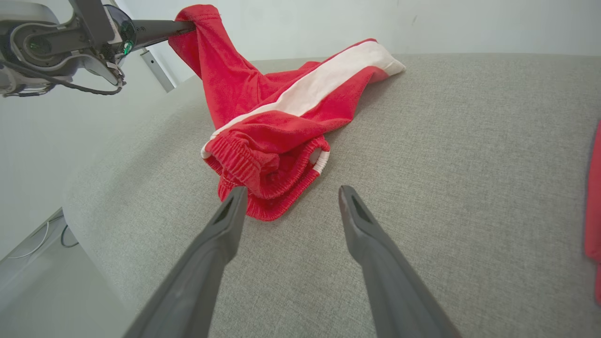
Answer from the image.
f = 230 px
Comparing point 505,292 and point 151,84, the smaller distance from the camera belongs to point 505,292.
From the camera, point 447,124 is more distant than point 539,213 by 69 mm.
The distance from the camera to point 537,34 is 361 mm.
